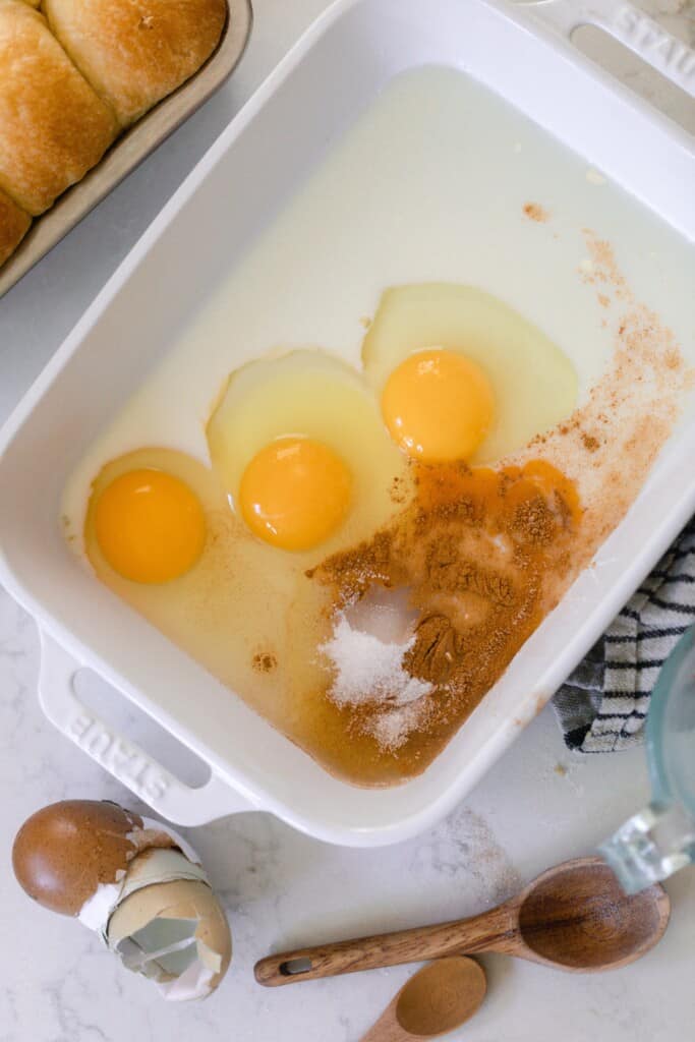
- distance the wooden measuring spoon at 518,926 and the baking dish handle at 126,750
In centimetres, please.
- Somewhere around 16.0 cm.
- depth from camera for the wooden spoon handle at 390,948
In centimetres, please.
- Estimated at 56.5 cm.
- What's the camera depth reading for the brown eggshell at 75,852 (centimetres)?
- About 54.2 cm.
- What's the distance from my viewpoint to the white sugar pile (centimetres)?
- Its depth is about 56.4 cm.
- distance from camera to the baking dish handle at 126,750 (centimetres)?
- I'd say 52.9 cm.
